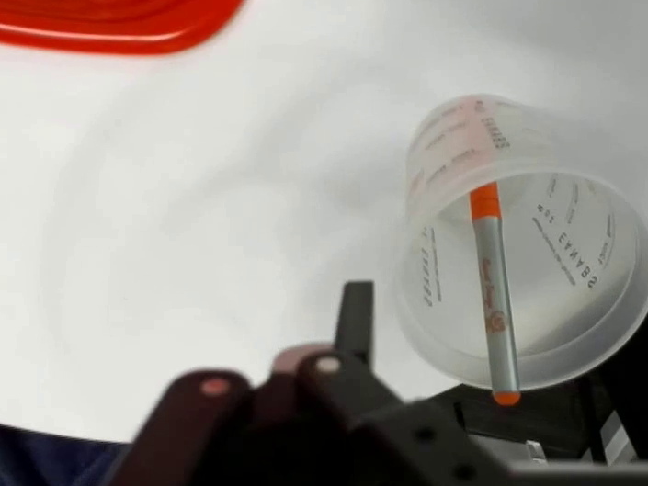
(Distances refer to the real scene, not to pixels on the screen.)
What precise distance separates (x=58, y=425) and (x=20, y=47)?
0.740ft

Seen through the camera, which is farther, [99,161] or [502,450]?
[502,450]

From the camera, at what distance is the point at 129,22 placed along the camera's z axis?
0.288 metres

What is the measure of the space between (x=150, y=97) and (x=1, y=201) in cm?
9.3

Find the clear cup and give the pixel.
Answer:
(436,155)

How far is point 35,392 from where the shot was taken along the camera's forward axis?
40.6 centimetres

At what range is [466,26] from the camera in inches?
11.51

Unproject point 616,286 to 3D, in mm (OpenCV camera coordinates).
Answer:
(114, 17, 253)

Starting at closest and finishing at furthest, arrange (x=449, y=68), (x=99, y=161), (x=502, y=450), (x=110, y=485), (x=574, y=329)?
(x=110, y=485) → (x=574, y=329) → (x=449, y=68) → (x=99, y=161) → (x=502, y=450)

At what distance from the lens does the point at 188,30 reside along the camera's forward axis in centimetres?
29.0

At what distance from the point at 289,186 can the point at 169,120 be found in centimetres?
6.3

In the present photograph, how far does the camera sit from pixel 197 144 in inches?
12.75

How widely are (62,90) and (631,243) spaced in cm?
24.9

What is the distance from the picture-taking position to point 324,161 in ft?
1.071

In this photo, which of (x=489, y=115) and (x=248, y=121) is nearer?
(x=489, y=115)

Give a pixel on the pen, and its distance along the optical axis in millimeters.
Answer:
[495, 299], 251 millimeters

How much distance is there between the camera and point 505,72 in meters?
0.302

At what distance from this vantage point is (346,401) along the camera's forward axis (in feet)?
0.357

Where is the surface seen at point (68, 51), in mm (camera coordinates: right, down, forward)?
(-105, -80, 294)
